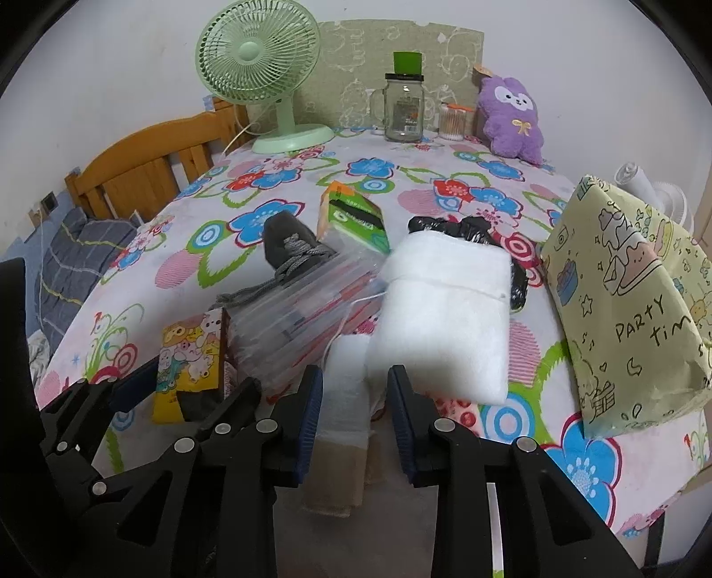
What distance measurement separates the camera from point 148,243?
27.3 cm

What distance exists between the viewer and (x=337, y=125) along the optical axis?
0.55 metres

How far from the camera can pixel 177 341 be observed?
14.2cm

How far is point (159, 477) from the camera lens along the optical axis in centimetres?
4.8

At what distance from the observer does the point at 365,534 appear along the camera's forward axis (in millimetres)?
96

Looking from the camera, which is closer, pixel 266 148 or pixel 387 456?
pixel 387 456

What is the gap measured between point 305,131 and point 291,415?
54.8 cm

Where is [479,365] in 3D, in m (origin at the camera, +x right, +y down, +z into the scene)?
(0.059, 0.028, 0.117)

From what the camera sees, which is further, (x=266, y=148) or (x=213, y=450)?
(x=266, y=148)

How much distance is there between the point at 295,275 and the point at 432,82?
589mm

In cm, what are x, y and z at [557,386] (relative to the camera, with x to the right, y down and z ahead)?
(13.1, 5.2, 13.5)

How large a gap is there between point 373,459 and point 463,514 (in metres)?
0.09

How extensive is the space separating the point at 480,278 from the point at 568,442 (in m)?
0.12

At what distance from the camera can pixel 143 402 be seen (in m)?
0.14

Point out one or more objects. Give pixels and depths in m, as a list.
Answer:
- white roll (352, 383): 0.131 m

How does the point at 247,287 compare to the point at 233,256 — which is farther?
the point at 233,256

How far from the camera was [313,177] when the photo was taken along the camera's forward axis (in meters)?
0.34

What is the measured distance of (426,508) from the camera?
0.335 feet
